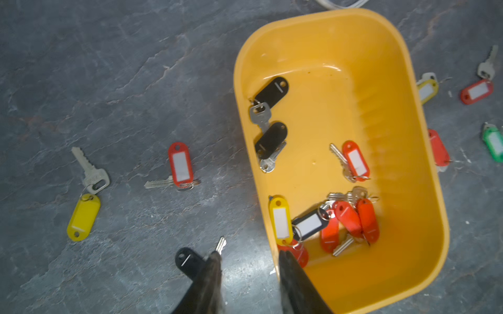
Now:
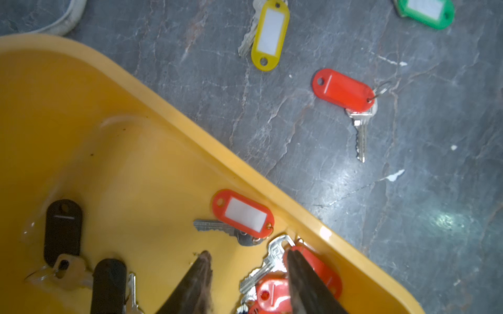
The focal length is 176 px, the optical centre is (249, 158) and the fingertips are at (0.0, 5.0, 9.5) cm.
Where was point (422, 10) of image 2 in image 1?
[493, 144]
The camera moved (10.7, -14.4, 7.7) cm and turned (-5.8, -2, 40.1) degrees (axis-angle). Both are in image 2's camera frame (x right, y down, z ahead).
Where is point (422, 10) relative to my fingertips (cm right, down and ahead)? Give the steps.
In image 1: (493, 144)
Lens distortion: small, but non-square pixels can throw off triangulation
Estimated depth ≈ 13.8 cm
Right of the camera ≈ 13.6 cm
Down from the camera ≈ -11.0 cm
Offset = (right, down, depth) - fingertips = (13.6, -11.0, 13.8) - (0.0, 5.0, 9.5) = (13.6, -16.0, 4.3) cm
Between the fingers? no
